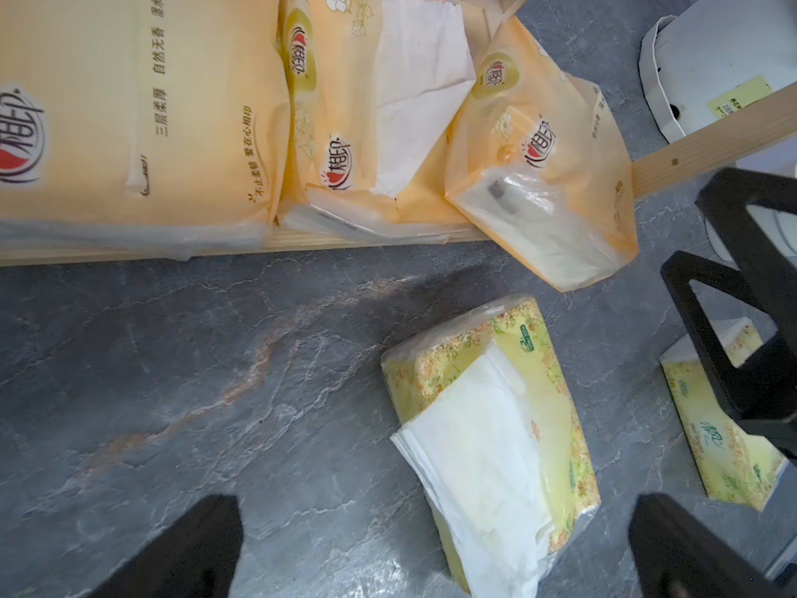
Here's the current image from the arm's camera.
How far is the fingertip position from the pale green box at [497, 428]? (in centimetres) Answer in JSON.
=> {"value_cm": 11.9}
